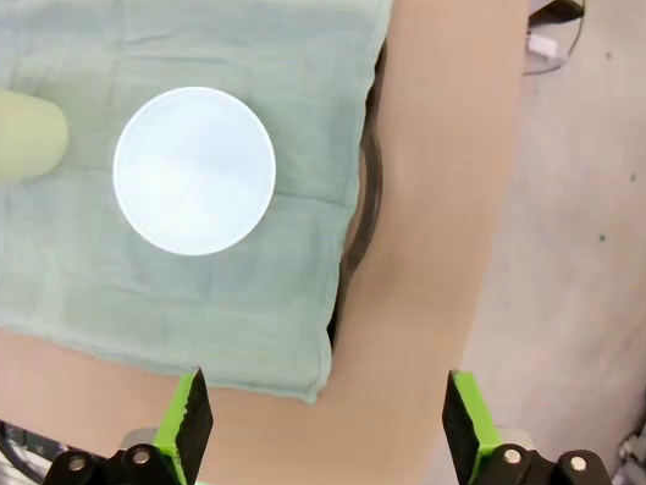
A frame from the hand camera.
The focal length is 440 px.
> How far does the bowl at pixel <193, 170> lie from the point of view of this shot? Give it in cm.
approximately 28.7 cm
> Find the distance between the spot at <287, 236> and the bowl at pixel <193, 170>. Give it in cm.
approximately 9.4 cm
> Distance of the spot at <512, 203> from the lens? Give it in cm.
approximately 124.9 cm
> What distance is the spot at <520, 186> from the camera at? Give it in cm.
approximately 124.0 cm
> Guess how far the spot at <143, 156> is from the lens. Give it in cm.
approximately 28.4 cm
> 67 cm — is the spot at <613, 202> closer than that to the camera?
no
